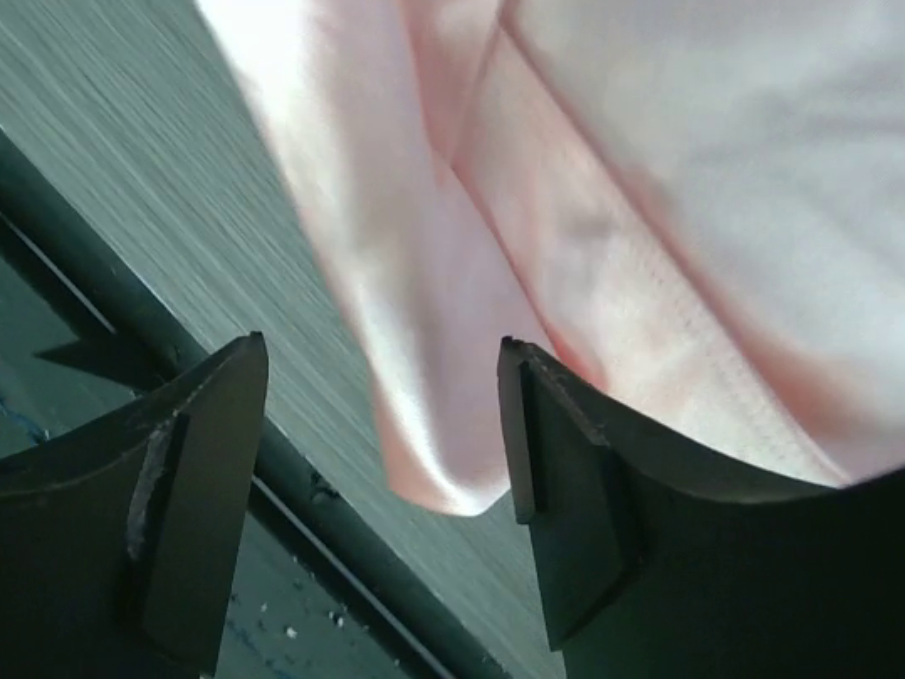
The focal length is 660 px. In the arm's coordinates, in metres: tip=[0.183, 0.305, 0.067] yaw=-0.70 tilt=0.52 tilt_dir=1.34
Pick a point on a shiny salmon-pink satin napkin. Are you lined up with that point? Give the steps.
Shiny salmon-pink satin napkin: pixel (603, 116)
Where the gripper would land: (403, 317)
Offset right in the picture ≈ 0.042 m
Offset up in the picture ≈ 0.047 m
Picture right, in the arm's axes = (cos(yaw), sin(yaw)) = (cos(-0.70), sin(-0.70)) = (0.765, -0.644)
Picture up, in the arm's axes = (-sin(yaw), cos(yaw)) = (0.644, 0.765)
Move = offset right × picture right + offset up × picture up = 0.042 × (0.765, -0.644) + 0.047 × (0.644, 0.765) = (0.062, 0.009) m
Goal = tip + move = (0.183, 0.305) + (0.062, 0.009) = (0.245, 0.314) m
Distance to move = √(0.062² + 0.009²) = 0.063 m
Lined up (within 0.02 m)? 0.063 ≥ 0.02, so no
